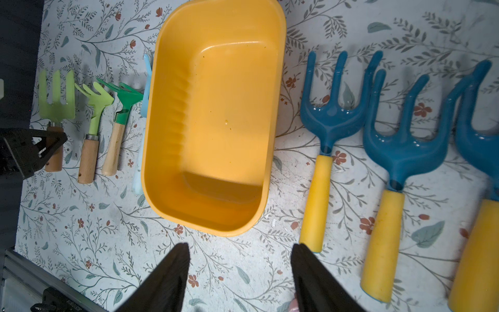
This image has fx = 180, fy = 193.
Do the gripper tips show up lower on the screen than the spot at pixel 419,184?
Yes.
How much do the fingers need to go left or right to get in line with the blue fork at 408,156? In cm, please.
Right 17.0cm.
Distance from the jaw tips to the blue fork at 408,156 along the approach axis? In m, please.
Approx. 0.100m.
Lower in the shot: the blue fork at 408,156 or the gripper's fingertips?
The gripper's fingertips.
